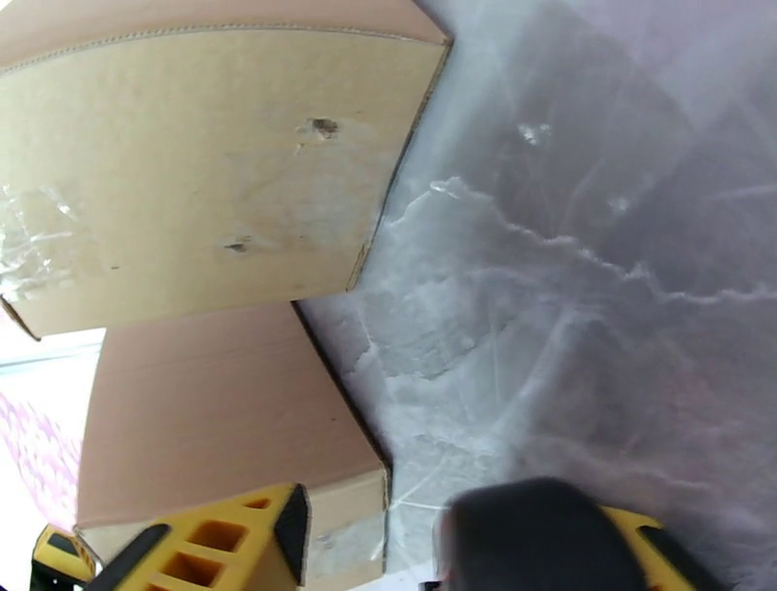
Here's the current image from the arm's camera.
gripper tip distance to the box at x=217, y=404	15.5 centimetres
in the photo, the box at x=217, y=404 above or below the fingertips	above
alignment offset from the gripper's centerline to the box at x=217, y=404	left: 10.4 centimetres and down: 6.1 centimetres
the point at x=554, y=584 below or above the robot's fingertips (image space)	below
